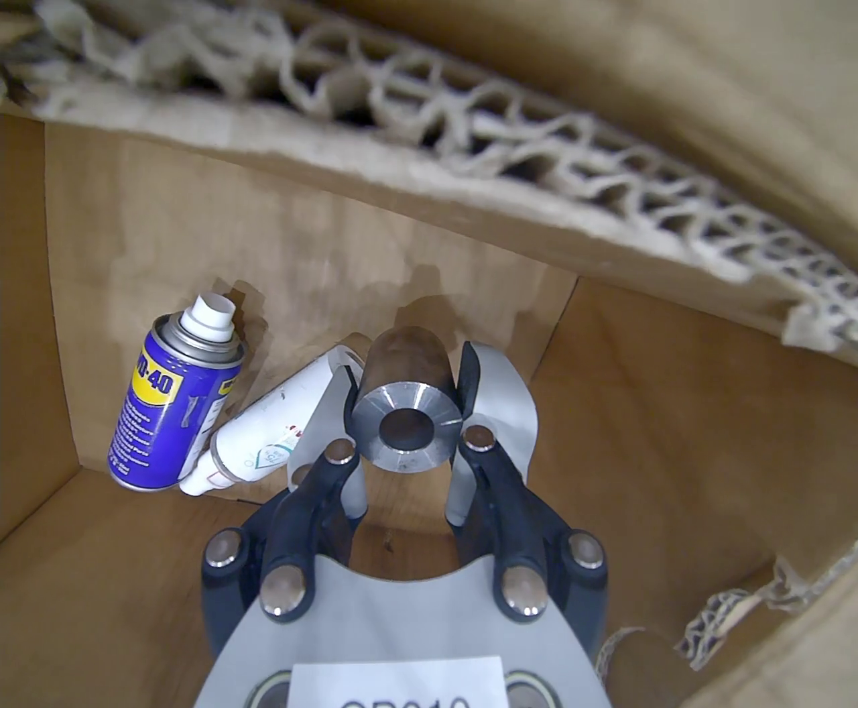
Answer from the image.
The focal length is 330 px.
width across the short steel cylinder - 32mm
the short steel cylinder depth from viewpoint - 103mm
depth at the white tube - 164mm
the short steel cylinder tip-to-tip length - 52mm
